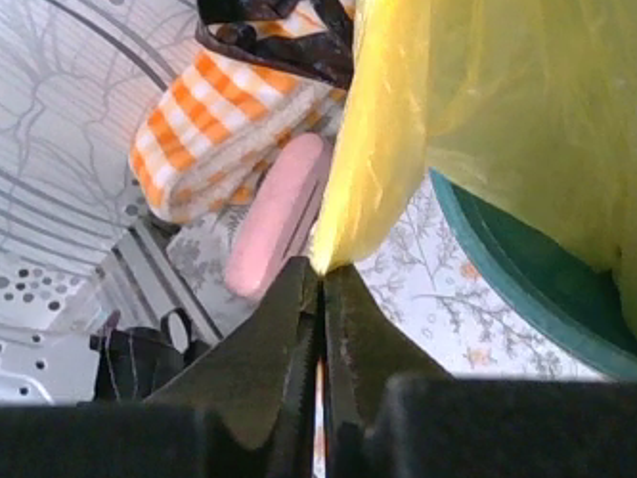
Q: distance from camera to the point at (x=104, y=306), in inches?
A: That's 33.1 in.
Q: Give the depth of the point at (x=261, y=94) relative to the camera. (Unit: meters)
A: 0.694 m from the camera.
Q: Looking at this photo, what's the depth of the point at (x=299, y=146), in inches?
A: 27.3 in from the camera.
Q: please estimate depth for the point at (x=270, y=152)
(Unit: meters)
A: Around 0.719 m.
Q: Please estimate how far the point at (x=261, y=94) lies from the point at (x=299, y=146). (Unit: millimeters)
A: 61 mm or so.
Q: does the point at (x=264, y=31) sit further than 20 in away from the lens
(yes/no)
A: Yes.
